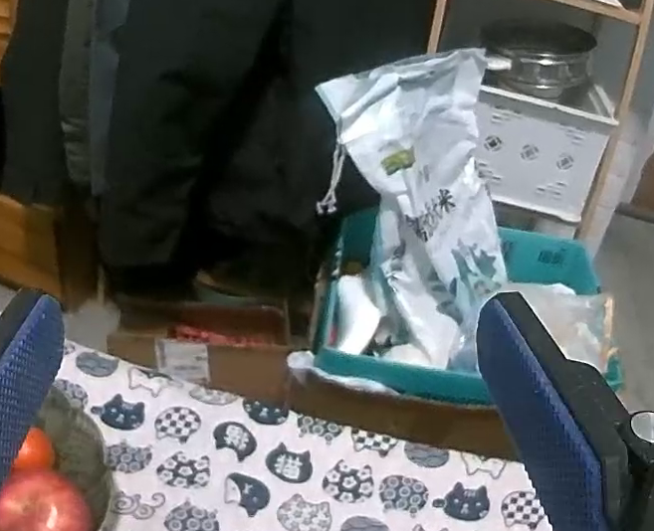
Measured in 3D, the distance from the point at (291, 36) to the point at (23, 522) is 55 centimeters.
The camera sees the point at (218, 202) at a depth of 79 centimeters.
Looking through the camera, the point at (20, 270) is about 101 centimeters away.
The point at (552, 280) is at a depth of 85 centimeters.
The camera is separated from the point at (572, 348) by 68 centimeters.
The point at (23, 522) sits 34 centimeters from the camera.
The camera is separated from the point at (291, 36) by 64 centimeters.
